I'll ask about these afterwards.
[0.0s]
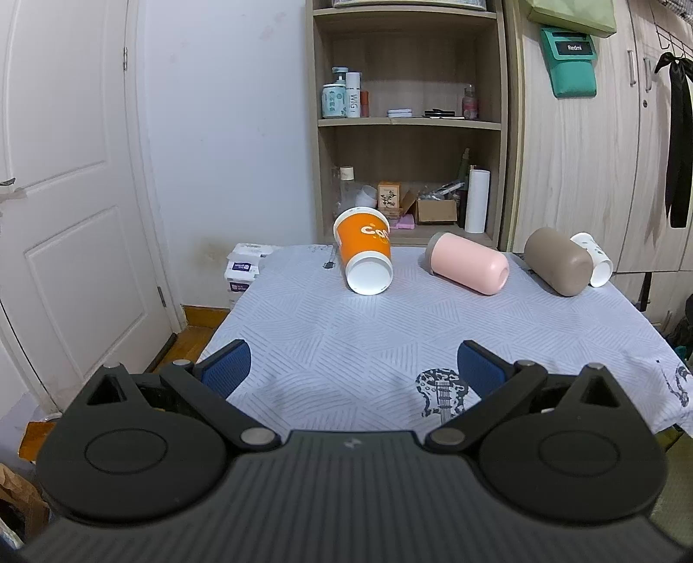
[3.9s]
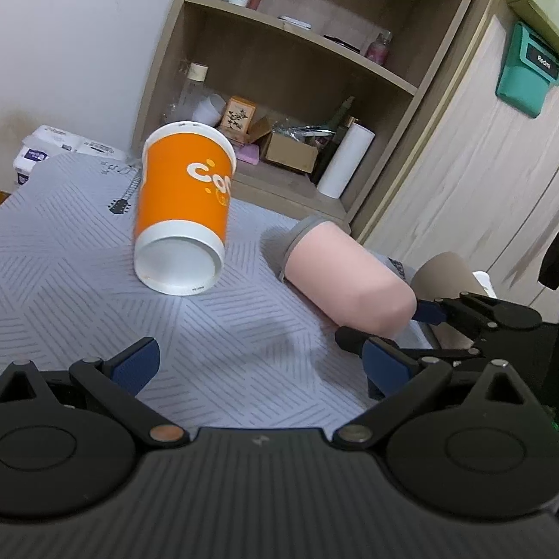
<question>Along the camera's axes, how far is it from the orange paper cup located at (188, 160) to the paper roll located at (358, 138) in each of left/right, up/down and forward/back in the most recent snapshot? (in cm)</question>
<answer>26.3 centimetres right / 19.1 centimetres up / 39.5 centimetres forward</answer>
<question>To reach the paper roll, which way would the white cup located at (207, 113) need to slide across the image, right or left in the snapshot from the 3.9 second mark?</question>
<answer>Right</answer>
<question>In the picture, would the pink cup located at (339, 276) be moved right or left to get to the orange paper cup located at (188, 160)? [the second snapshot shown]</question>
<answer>Left</answer>
